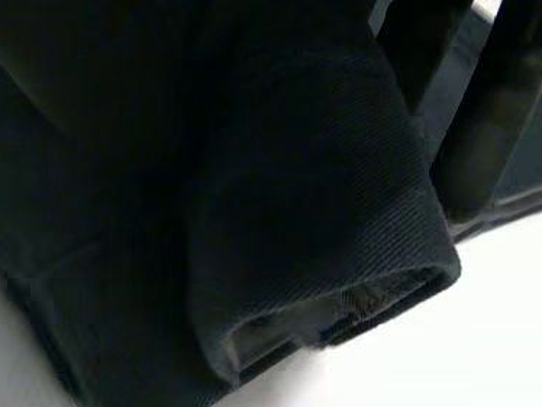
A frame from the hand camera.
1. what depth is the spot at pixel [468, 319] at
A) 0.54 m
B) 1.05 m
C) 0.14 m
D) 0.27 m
D
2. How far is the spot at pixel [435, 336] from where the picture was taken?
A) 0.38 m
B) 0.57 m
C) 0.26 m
C
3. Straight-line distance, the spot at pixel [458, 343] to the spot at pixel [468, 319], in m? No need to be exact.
0.02 m
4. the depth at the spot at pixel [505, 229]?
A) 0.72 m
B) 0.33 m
B
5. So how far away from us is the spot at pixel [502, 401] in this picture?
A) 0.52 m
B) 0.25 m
B
